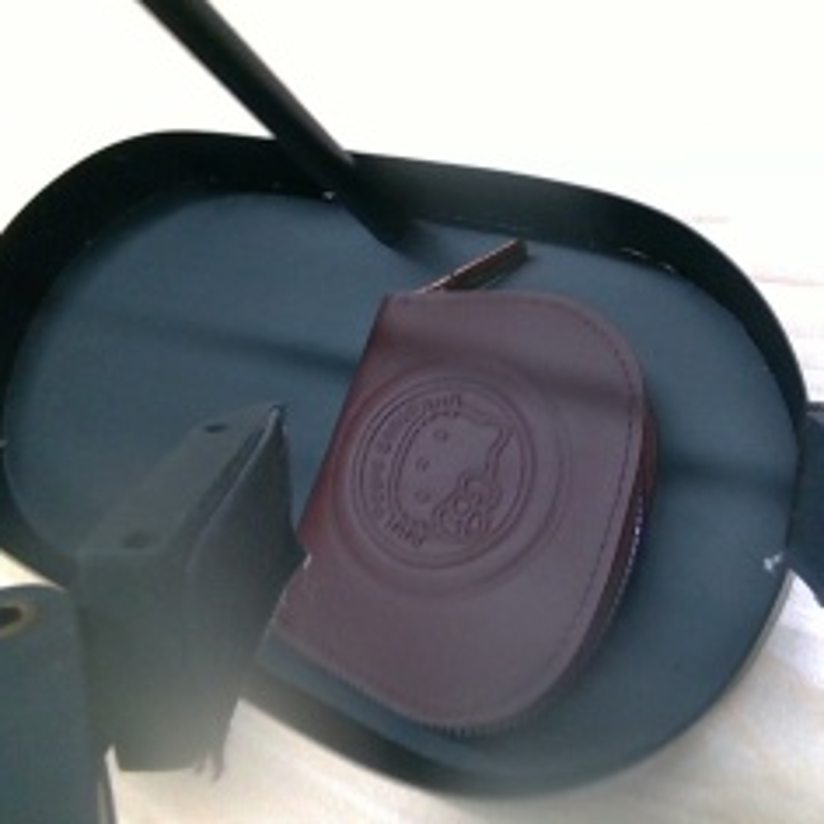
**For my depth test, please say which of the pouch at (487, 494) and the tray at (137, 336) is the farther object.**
tray

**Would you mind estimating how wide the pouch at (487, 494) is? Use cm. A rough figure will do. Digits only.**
8

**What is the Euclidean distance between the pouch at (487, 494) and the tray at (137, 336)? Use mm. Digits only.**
167

